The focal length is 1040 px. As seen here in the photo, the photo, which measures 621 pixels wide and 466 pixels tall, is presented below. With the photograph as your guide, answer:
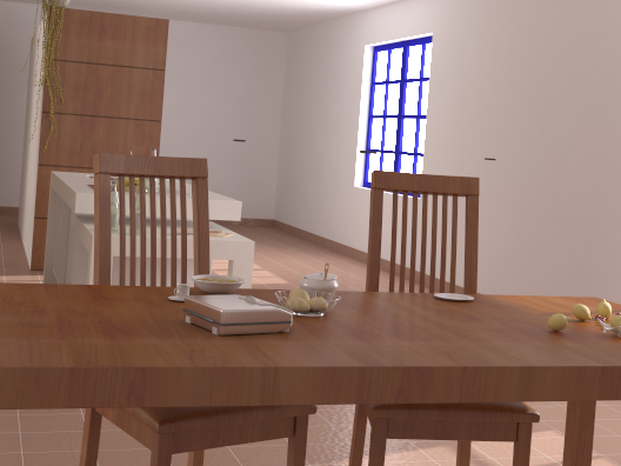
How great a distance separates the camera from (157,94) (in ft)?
26.8

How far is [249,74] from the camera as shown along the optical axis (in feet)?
43.2

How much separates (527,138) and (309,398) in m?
5.58

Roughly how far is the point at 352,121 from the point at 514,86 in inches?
138

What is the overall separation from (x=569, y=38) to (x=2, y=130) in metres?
7.81

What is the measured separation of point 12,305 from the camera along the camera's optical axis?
2260mm

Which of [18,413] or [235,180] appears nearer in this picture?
[18,413]

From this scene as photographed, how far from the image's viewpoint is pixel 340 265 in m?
9.78

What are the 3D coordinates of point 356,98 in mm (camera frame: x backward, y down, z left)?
(-10588, -1377, -475)

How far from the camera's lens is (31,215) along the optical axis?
8.54m

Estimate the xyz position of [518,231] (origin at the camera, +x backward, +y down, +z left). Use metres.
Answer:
(-7.23, -0.01, -1.45)

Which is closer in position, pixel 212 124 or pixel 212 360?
pixel 212 360

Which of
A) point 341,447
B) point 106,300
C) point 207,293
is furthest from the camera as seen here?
point 341,447

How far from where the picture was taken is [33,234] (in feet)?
26.3

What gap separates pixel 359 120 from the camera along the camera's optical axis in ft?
34.4

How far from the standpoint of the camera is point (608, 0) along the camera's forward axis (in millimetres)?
6225

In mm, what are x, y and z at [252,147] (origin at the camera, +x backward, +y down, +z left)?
(-13271, -1088, 736)

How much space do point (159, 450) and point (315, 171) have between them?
9497 mm

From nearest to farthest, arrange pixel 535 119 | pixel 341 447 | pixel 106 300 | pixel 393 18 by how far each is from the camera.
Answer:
pixel 106 300, pixel 341 447, pixel 535 119, pixel 393 18

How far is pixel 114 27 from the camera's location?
8028 millimetres

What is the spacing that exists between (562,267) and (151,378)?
5.23m

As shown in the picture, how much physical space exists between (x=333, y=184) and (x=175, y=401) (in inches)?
372

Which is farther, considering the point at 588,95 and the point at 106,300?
the point at 588,95
